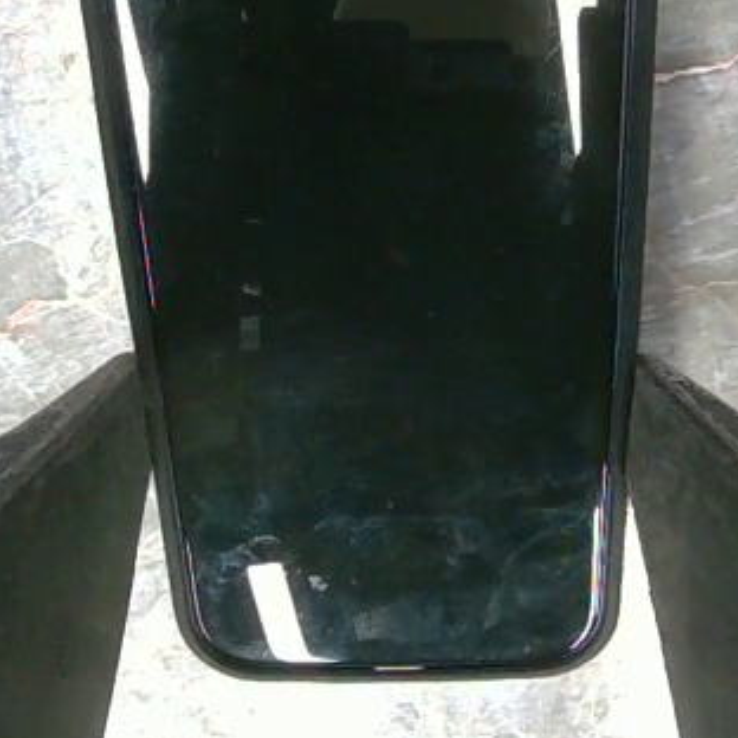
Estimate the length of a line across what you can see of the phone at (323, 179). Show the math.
Real size: about 7.7 cm
Endpoints: (107, 179), (646, 179)
Size in the image = 646 - 107 = 539 px
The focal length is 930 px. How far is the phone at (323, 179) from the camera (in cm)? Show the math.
Depth = focal length * real size / size in the image = 930 * 7.7 / 539 = 13.3 cm
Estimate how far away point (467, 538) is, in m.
0.150
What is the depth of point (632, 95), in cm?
12.7
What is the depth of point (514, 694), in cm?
17.6
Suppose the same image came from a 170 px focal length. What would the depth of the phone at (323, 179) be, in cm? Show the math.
Depth = focal length * real size / size in the image = 170 * 7.7 / 539 = 2.4 cm
